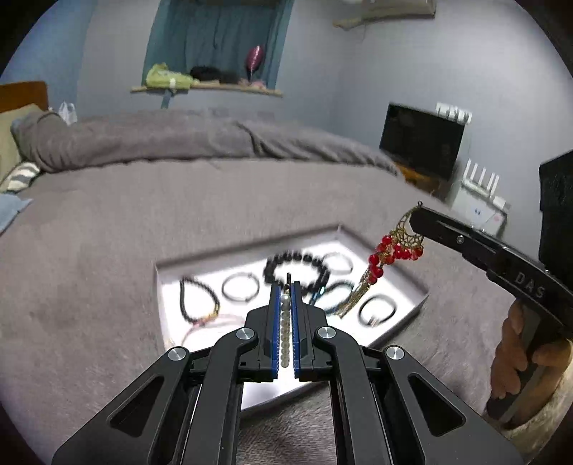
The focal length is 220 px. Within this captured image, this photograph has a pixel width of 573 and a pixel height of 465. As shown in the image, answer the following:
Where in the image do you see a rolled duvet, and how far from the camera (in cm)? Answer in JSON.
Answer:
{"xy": [179, 140], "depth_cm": 65.7}

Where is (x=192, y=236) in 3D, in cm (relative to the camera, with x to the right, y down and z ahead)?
(-15.4, 0.0, 33.7)

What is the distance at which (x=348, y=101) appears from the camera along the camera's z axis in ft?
7.019

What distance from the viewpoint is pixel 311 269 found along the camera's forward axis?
30.7 cm

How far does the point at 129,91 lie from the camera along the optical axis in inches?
53.87

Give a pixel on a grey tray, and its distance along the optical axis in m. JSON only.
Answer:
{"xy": [419, 289], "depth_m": 0.249}

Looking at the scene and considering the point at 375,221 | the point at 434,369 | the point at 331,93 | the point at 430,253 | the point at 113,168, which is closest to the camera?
the point at 434,369

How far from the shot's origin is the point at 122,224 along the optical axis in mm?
325

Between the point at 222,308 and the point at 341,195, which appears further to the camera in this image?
the point at 341,195

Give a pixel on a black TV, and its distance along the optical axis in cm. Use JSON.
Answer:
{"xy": [421, 141], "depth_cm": 133.2}

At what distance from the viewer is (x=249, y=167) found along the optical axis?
0.680 meters

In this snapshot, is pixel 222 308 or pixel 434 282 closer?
pixel 222 308

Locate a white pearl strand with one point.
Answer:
(285, 324)

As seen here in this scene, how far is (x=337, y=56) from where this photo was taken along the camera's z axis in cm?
200.9

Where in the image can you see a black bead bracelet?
[315, 263]

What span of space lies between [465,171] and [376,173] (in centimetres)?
86.8

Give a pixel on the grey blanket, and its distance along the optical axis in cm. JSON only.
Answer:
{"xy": [107, 233], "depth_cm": 29.7}

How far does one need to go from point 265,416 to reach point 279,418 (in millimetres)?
12

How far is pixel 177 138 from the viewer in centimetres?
65.6

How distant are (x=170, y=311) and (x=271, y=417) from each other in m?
0.155

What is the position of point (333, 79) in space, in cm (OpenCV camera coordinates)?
(57.9, -194.4, 219.3)

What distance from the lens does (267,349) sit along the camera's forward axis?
0.242 ft

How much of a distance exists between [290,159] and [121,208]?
626 mm
